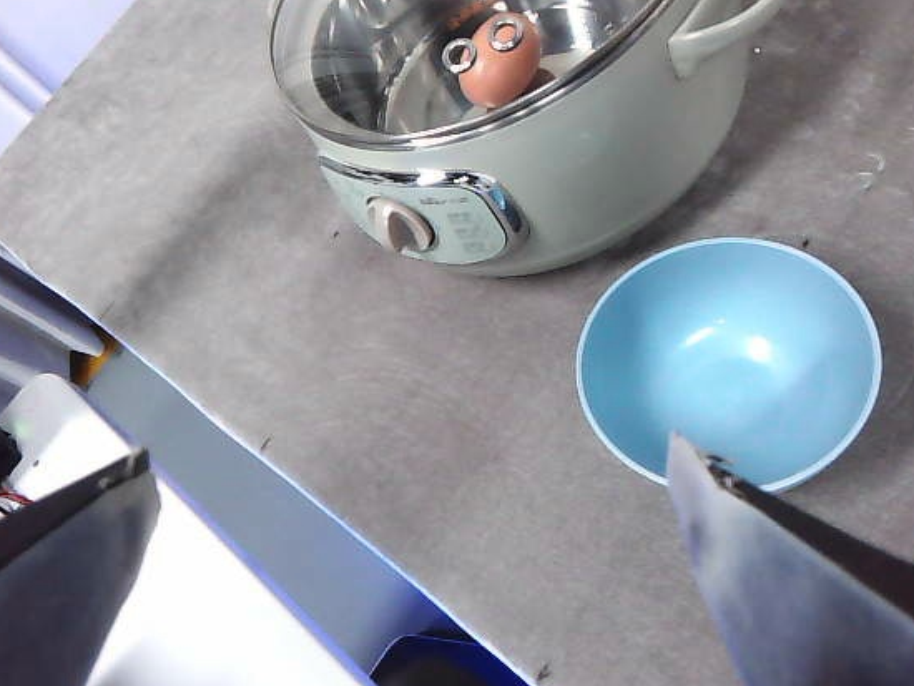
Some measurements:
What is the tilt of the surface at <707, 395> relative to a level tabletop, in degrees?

Approx. 2 degrees

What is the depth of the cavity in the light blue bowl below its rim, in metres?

Approx. 0.048 meters

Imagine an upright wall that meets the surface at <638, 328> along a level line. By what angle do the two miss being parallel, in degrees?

Approx. 26 degrees

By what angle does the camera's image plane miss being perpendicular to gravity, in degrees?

Approx. 35 degrees

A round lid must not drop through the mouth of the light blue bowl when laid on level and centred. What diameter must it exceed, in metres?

Approx. 0.108 meters

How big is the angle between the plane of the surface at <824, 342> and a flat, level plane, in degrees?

Approx. 61 degrees

